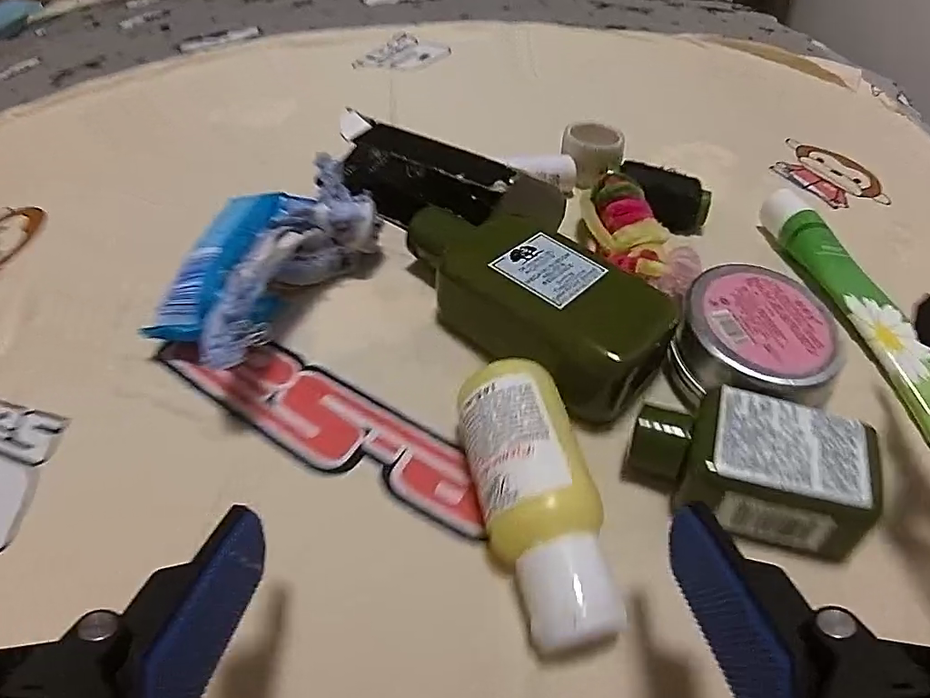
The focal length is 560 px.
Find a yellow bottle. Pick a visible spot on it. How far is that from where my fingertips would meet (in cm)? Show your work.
Where the fingertips would meet: pixel (469, 504), depth ~ 13.1 cm
Yellow bottle: pixel (529, 474), depth ~ 13.7 cm
Ahead = object depth - fingertip depth = 13.7 - 13.1 = 0.6 cm
Right of the fingertips ~ 1.5 cm
Down from the fingertips ~ -0.6 cm
Straight-line distance = sqrt(ahead**2 + right**2 + down**2) = sqrt(0.6**2 + 1.5**2 + (-0.6)**2) = 1.7 cm
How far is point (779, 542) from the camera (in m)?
0.141
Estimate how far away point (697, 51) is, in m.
0.489
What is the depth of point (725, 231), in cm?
26.0
